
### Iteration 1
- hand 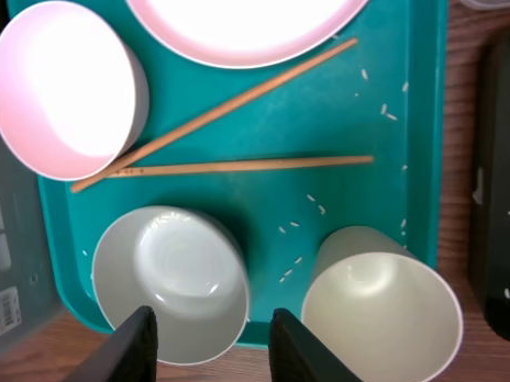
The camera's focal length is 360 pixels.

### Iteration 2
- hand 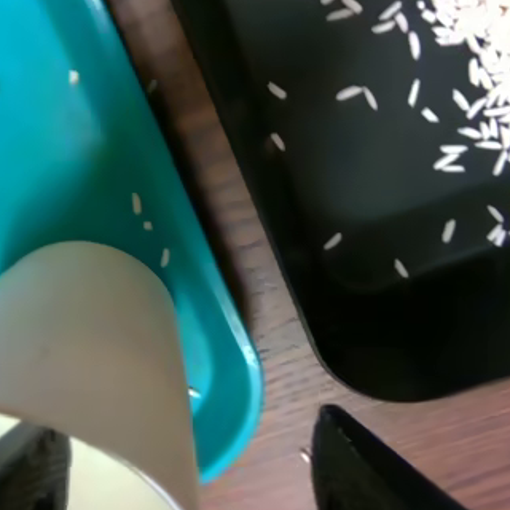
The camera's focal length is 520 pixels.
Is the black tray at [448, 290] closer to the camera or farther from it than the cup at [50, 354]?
Farther

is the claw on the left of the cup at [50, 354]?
No

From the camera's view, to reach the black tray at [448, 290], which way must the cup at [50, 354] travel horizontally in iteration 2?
Right

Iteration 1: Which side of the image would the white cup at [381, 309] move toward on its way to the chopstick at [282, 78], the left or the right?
Left

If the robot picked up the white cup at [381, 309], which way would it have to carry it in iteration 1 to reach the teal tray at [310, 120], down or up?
Up

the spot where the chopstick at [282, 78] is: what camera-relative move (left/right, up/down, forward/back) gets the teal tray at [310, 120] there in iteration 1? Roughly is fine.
1 inch left, 1 inch up and 0 inches back

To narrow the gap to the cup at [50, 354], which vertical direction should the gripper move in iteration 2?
Up

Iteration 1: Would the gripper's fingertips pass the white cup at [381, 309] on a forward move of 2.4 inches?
No

